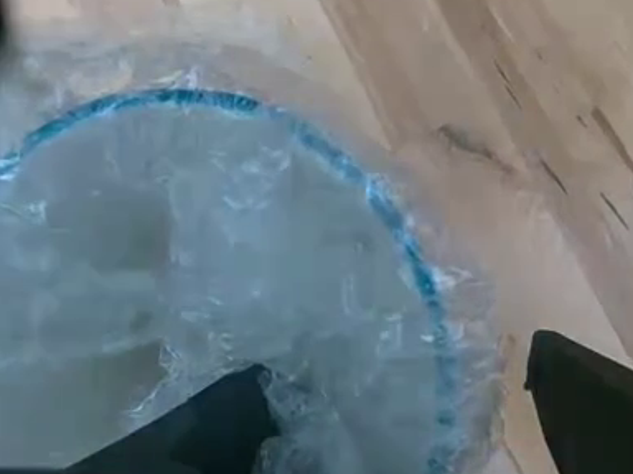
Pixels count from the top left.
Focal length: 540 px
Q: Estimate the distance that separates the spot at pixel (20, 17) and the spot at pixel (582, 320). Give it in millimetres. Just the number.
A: 246
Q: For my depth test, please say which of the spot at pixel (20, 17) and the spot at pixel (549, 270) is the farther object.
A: spot at pixel (20, 17)
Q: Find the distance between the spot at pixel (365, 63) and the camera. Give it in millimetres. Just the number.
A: 194
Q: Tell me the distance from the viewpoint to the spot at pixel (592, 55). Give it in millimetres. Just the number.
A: 174
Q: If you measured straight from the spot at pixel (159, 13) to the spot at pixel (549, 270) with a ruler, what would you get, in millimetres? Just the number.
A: 175
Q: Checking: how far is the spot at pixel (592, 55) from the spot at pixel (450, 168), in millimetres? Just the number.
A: 61
